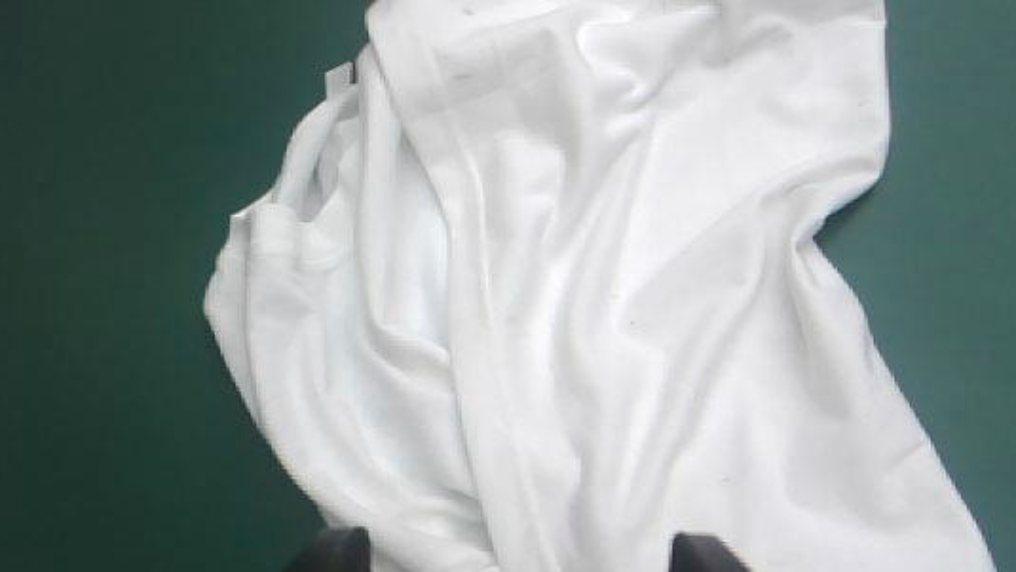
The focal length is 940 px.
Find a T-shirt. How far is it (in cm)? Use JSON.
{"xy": [621, 227], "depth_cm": 41.5}
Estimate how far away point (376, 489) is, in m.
0.389
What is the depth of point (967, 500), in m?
0.355
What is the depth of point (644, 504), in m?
0.357
